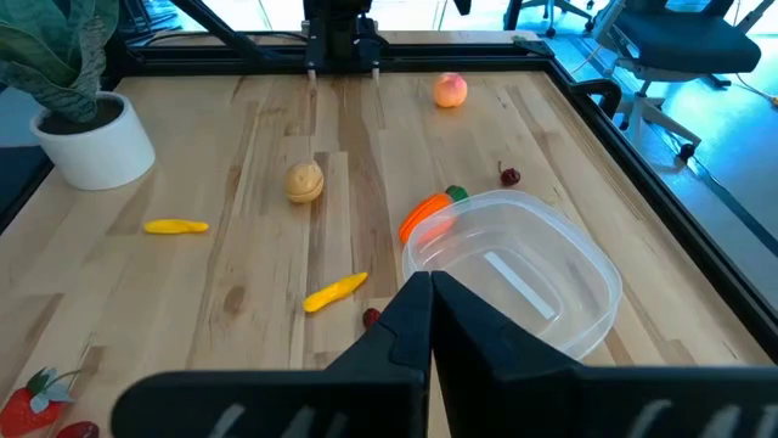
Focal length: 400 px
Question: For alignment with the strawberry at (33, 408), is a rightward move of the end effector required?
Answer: no

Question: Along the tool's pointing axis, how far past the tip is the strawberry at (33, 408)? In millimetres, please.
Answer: 115

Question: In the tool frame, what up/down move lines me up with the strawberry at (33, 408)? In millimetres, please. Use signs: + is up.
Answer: -162

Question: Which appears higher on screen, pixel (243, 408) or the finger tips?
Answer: the finger tips

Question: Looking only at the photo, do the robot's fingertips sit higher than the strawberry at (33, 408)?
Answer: yes

